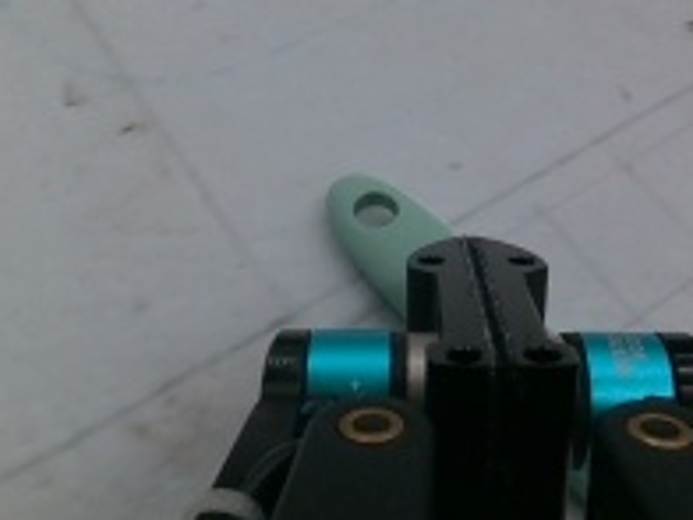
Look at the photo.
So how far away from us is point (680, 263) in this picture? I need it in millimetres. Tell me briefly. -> Close to 126 millimeters.
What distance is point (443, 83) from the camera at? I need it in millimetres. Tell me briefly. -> Approximately 146 millimeters.
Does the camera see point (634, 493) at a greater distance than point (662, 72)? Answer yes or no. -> no
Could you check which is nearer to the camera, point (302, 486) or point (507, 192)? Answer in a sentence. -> Point (302, 486) is nearer the lens.
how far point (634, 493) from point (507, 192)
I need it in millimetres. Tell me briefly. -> Close to 78 millimeters.
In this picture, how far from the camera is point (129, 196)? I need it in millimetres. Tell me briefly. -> About 132 millimeters.
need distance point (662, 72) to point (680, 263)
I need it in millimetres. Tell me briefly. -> Close to 45 millimeters.
